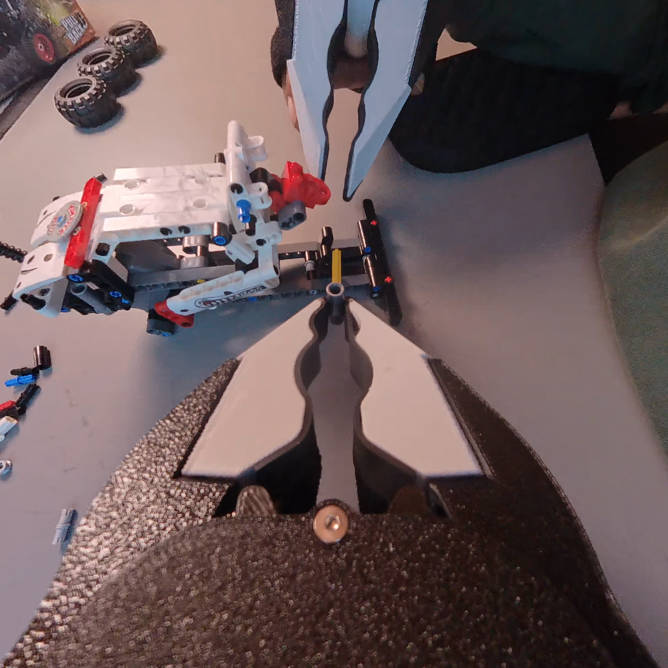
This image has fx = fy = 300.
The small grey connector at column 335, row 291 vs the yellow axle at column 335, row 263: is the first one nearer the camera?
yep
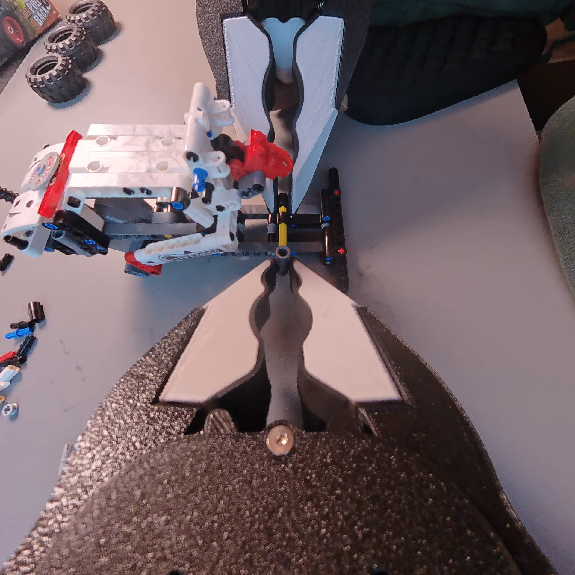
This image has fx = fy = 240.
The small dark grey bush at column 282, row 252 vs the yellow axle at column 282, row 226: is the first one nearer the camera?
yep
